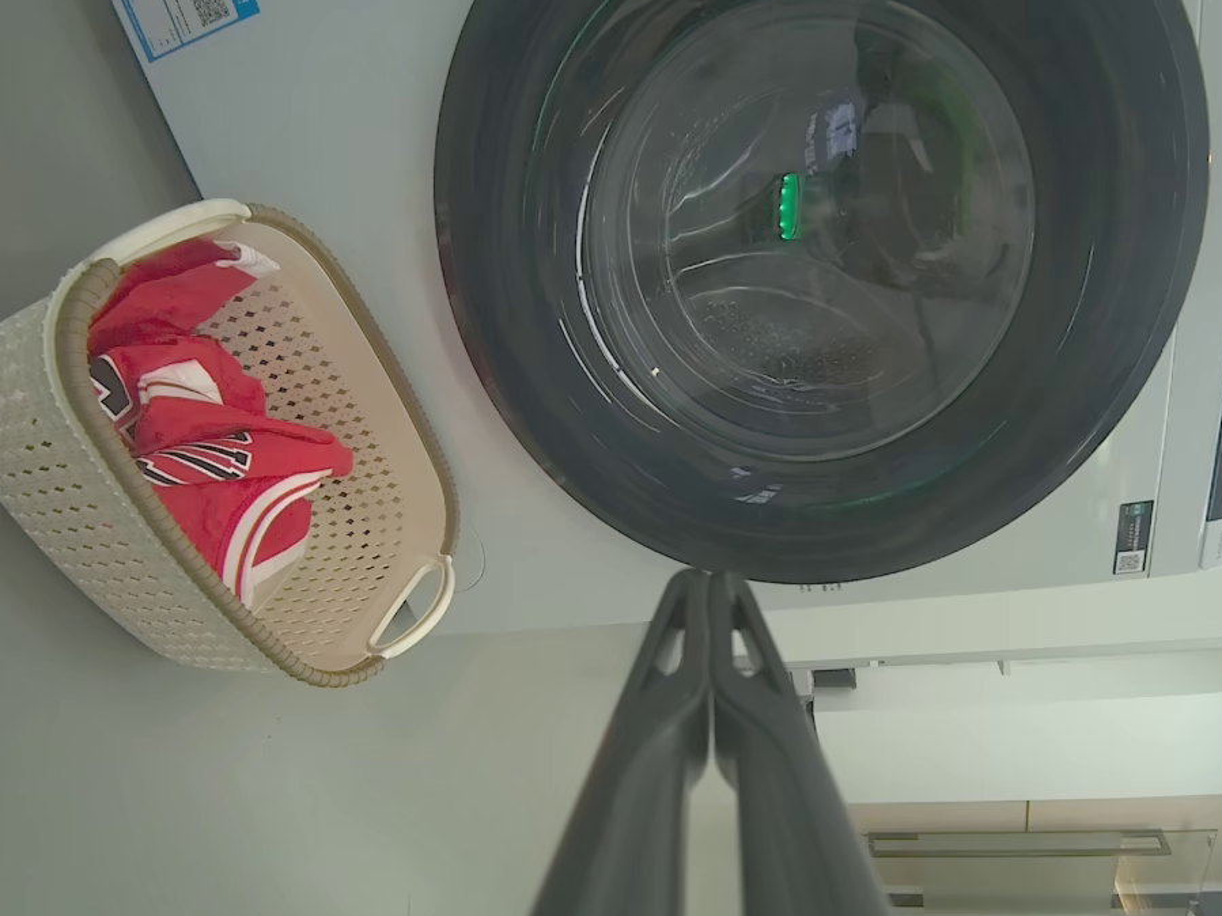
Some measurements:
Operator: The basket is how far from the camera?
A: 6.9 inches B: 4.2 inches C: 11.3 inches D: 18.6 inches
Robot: D: 18.6 inches
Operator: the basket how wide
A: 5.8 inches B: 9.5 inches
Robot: B: 9.5 inches
